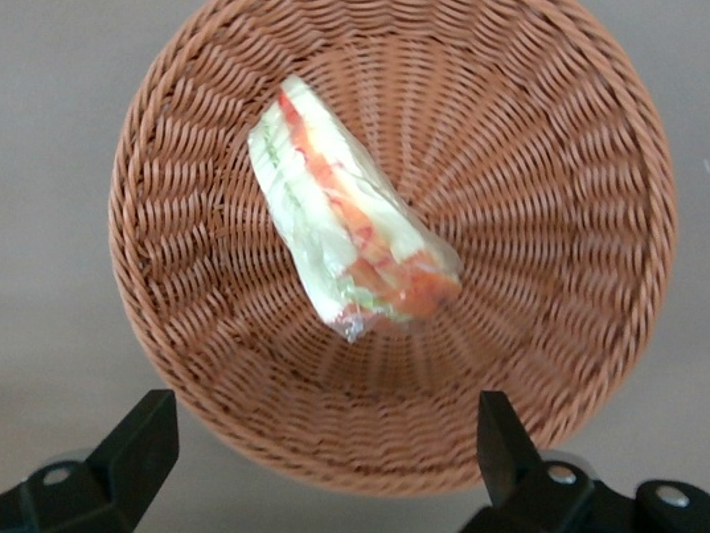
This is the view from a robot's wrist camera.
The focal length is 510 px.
Question: Which side edge, right or left, could the round wicker basket at 183,109 reach only after the longer sideways trip?
Answer: Right

Question: To move the round wicker basket at 183,109 toward the frame edge it is already nearest, should the wrist yaw left or right?
Answer: Right

